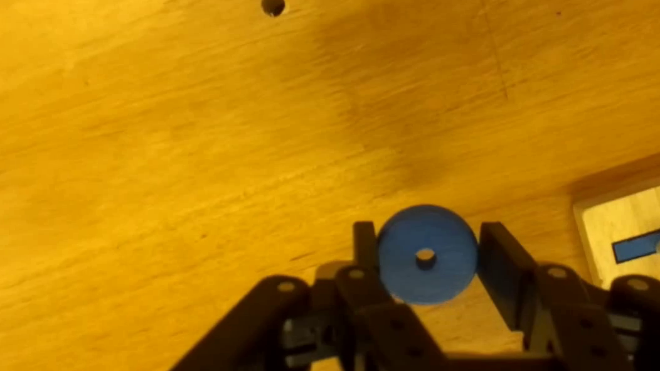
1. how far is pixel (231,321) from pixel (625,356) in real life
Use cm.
Approximately 8.1 cm.
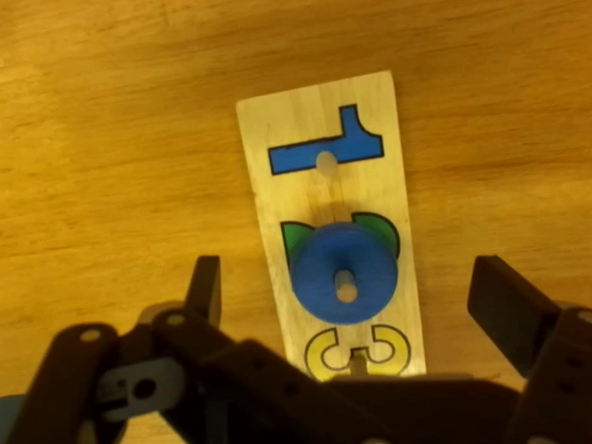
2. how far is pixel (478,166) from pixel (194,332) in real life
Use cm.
Approximately 12.3 cm.
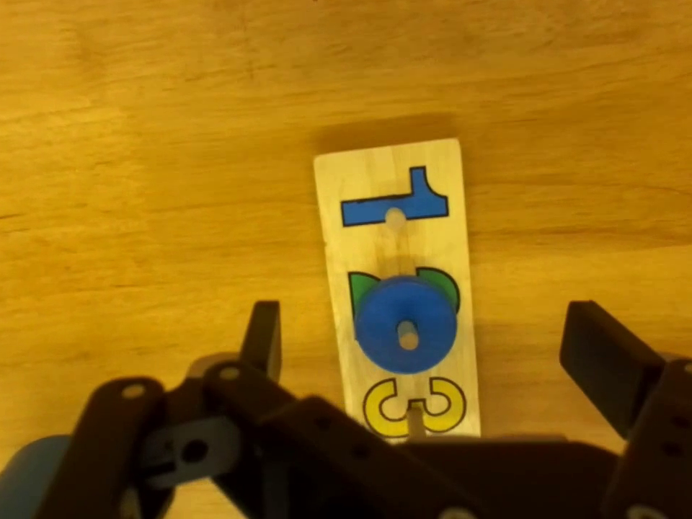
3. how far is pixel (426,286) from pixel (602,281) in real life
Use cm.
Approximately 7.3 cm.
